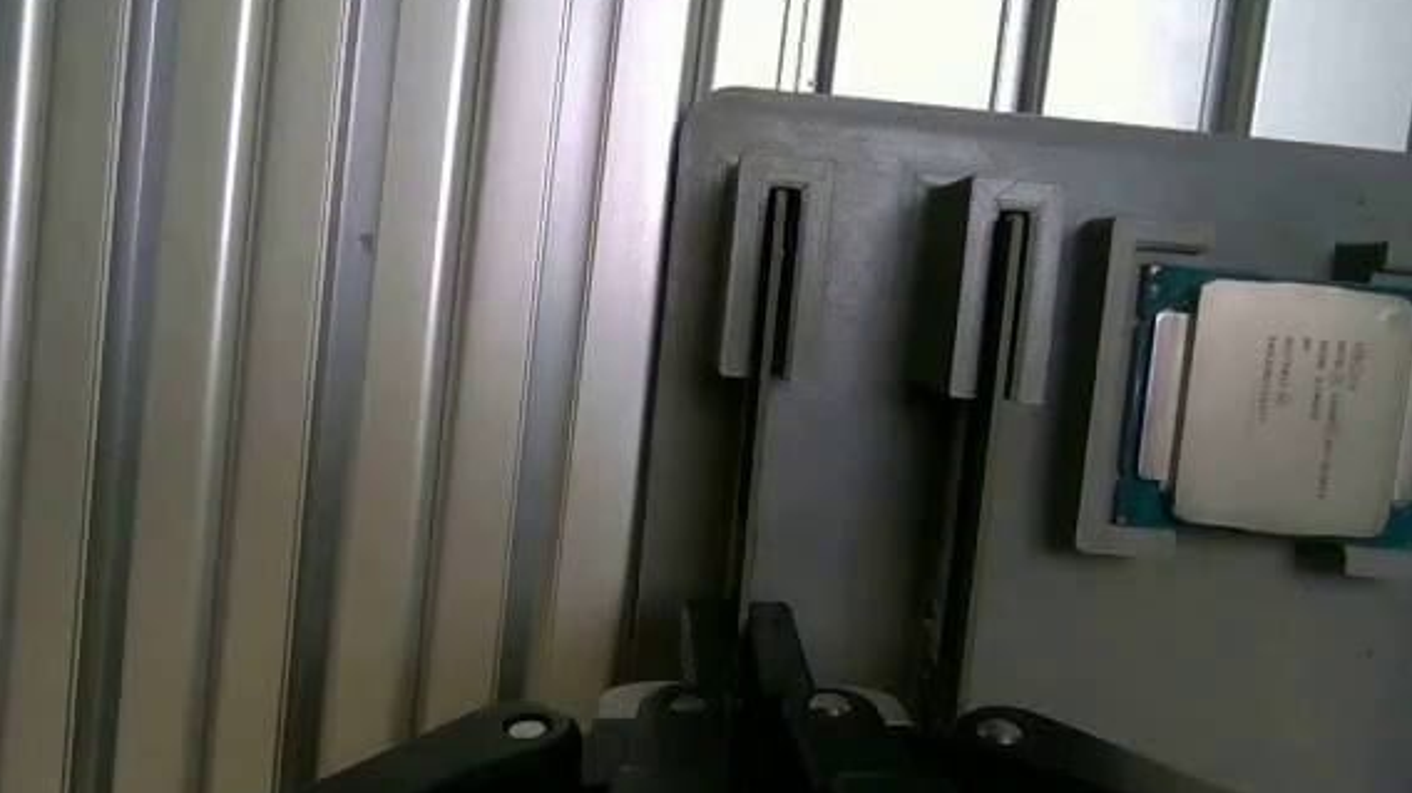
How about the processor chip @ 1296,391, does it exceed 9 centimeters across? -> no
